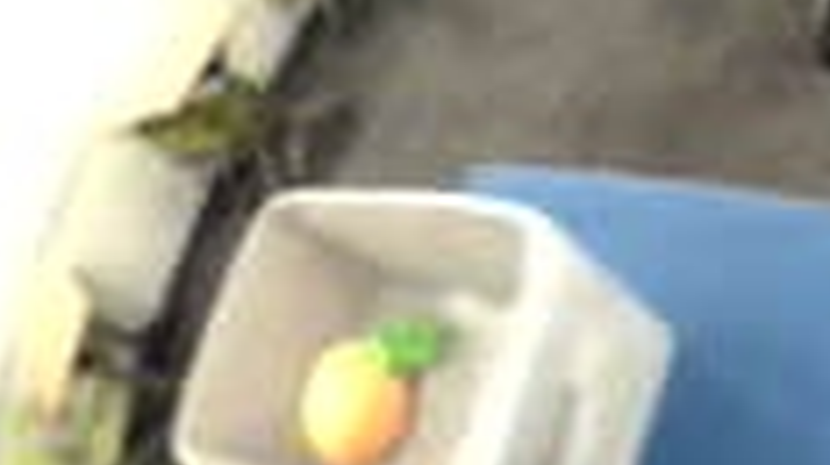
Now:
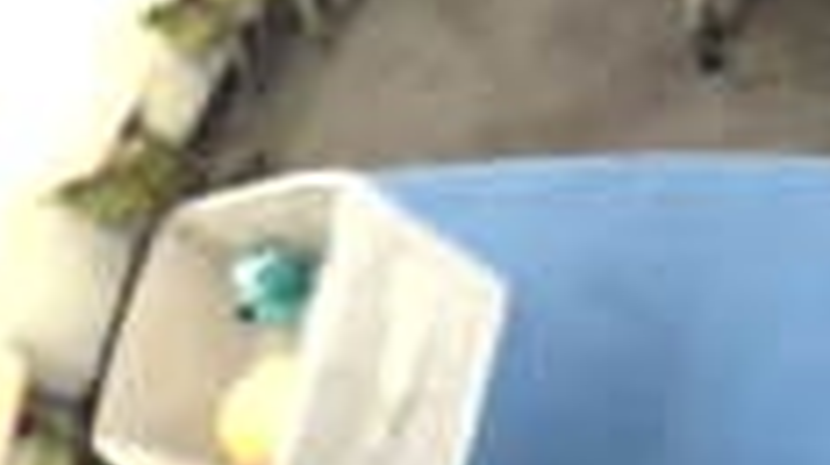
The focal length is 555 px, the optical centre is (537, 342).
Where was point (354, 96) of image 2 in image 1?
[449, 51]
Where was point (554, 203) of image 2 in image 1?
[726, 249]
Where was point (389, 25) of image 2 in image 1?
out of view
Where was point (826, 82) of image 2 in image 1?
out of view
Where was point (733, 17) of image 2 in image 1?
out of view
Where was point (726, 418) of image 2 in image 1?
out of view
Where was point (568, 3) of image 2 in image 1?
out of view
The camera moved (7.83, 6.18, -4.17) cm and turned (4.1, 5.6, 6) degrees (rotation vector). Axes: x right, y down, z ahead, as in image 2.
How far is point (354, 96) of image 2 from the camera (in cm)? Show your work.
Match in image 1: (449, 51)
Lens distortion: too large to triangulate
Depth ≈ 210.3 cm
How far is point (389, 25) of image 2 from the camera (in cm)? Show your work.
Match in image 1: out of view, so can't triangulate
Depth ≈ 218.8 cm
